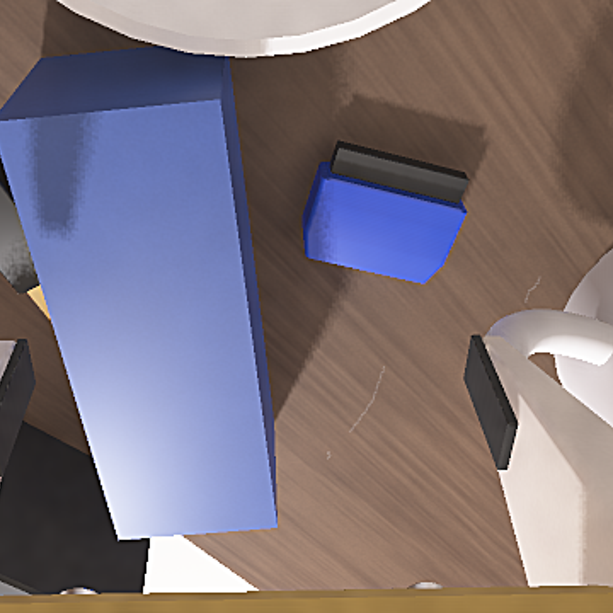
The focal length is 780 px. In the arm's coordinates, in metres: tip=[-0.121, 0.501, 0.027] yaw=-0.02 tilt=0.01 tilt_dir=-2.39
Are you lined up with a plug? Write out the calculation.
Plug: at (383, 213)
Going straight down, the gripper lands at: (251, 224)
Gap right in the image ≈ 0.030 m
Gap up in the image ≈ 0.008 m
Image right, in the arm's axes = (cos(yaw), sin(yaw)) = (cos(-0.02), sin(-0.02)) = (1.000, -0.020)
Image up, in the arm's axes = (-sin(yaw), cos(yaw)) = (0.020, 1.000)
Move = gap right × image right + gap up × image up = 0.030 × (1.000, -0.020) + 0.008 × (0.020, 1.000) = (0.030, 0.007) m
New position = tip + move = (-0.121, 0.501) + (0.030, 0.007) = (-0.091, 0.508) m
Distance to move = √(0.030² + 0.007²) = 0.031 m
Lined up (within 0.02 m)? 0.031 ≥ 0.02, so no
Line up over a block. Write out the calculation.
Block: at (150, 280)
Going straight down, the gripper lands at: (251, 224)
Gap right in the image ≈ -0.019 m
Gap up in the image ≈ 0.008 m (measured parallel to the ground, though from here the point appears below the landing spot)
Image right, in the arm's axes = (cos(yaw), sin(yaw)) = (cos(-0.02), sin(-0.02)) = (1.000, -0.020)
Image up, in the arm's axes = (-sin(yaw), cos(yaw)) = (0.020, 1.000)
Move = gap right × image right + gap up × image up = -0.019 × (1.000, -0.020) + 0.008 × (0.020, 1.000) = (-0.019, 0.008) m
New position = tip + move = (-0.121, 0.501) + (-0.019, 0.008) = (-0.140, 0.509) m
Distance to move = √((-0.019)² + 0.008²) = 0.021 m
Lined up before the move (within 0.02 m)? 0.021 ≥ 0.02, so no
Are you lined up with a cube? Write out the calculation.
Cube: at (55, 527)
Going straight down, the gripper lands at: (251, 224)
Gap right in the image ≈ -0.052 m
Gap up in the image ≈ -0.072 m
Image right, in the arm's axes = (cos(yaw), sin(yaw)) = (cos(-0.02), sin(-0.02)) = (1.000, -0.020)
Image up, in the arm's axes = (-sin(yaw), cos(yaw)) = (0.020, 1.000)
Move = gap right × image right + gap up × image up = -0.052 × (1.000, -0.020) + (-0.072) × (0.020, 1.000) = (-0.053, -0.071) m
New position = tip + move = (-0.121, 0.501) + (-0.053, -0.071) = (-0.174, 0.430) m
Distance to move = √((-0.053)² + (-0.071)²) = 0.089 m
Lined up (within 0.02 m)? 0.089 ≥ 0.02, so no
